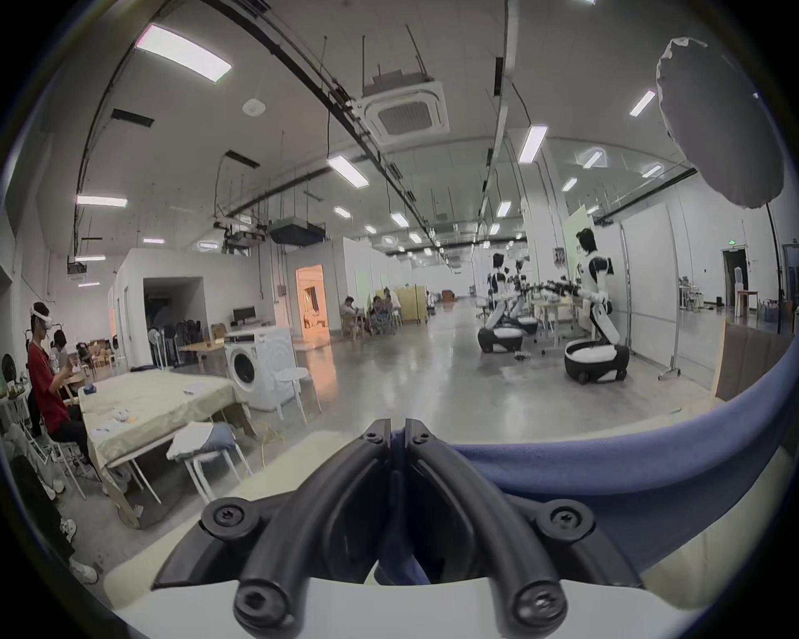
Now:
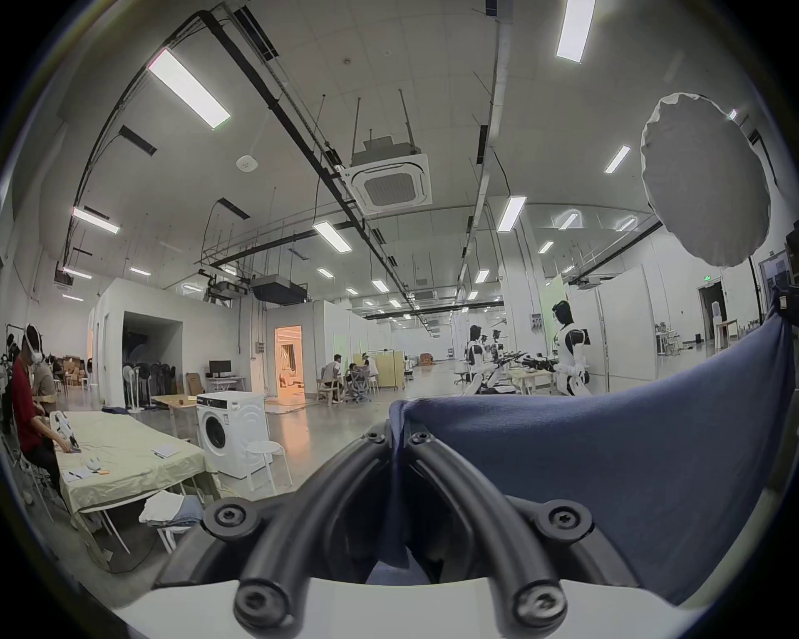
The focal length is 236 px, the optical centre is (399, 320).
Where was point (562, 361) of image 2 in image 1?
[586, 288]
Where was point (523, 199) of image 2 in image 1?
[544, 129]
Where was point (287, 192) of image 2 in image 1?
[296, 134]
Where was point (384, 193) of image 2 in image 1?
[399, 122]
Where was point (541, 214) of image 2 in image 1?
[564, 150]
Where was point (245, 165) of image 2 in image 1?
[252, 109]
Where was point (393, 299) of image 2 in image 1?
[413, 233]
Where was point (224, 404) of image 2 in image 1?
[251, 338]
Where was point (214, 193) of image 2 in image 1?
[221, 146]
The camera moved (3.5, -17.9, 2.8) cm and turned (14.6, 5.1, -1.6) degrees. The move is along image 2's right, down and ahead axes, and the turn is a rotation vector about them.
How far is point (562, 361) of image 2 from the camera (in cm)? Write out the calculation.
Same point in image 1: (586, 288)
Lens distortion: too large to triangulate
Depth ≈ 211.6 cm
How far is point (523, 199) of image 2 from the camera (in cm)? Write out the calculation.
Same point in image 1: (544, 129)
Lens distortion: too large to triangulate
Depth ≈ 322.1 cm
